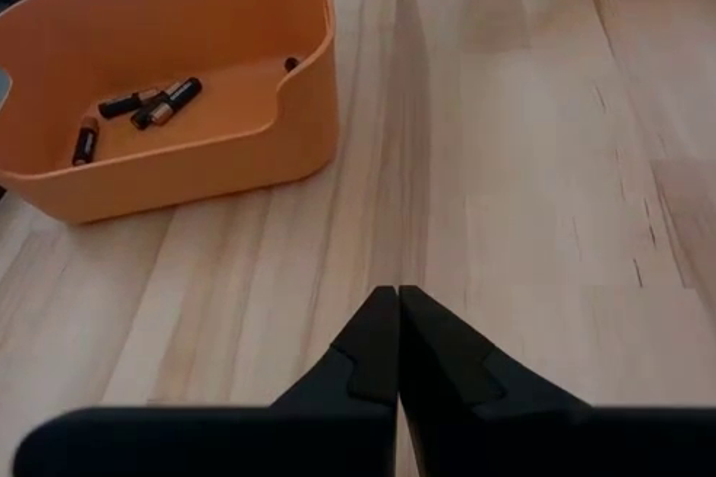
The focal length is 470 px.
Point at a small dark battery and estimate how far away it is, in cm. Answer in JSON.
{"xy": [189, 89], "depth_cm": 32.4}
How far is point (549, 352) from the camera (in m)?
0.190
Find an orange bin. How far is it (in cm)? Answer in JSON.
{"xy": [111, 37], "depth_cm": 31.8}
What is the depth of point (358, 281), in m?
0.224
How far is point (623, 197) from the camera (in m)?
0.228
